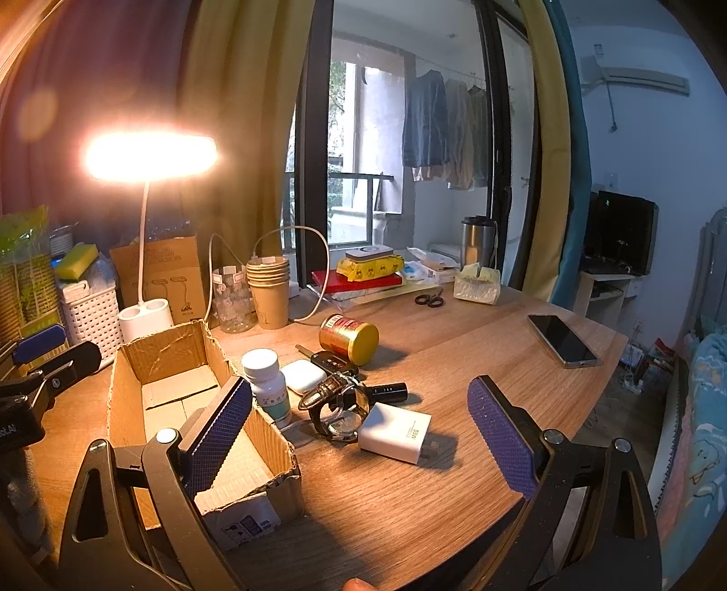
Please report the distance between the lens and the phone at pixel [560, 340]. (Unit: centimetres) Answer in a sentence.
The camera is 37.5cm from the phone at pixel [560, 340].
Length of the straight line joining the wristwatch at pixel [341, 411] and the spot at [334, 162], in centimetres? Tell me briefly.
About 256.0cm apart.
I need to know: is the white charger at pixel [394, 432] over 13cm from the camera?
yes
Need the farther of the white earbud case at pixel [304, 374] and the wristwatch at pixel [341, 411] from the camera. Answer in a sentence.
It would be the white earbud case.
